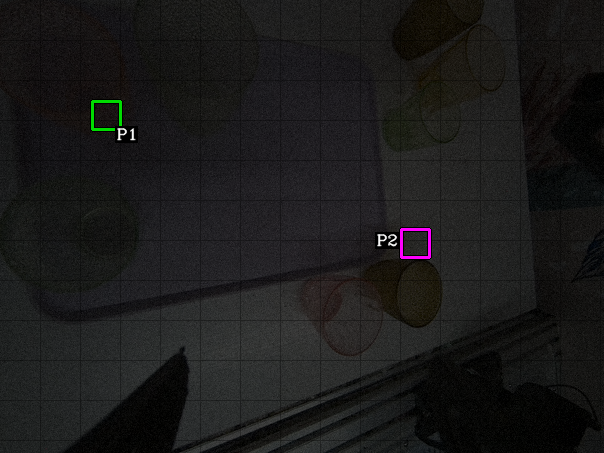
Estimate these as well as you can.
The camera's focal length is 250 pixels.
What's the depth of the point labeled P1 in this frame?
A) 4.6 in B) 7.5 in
B
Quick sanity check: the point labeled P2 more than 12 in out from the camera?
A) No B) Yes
B
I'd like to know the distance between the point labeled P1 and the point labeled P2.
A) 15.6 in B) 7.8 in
A
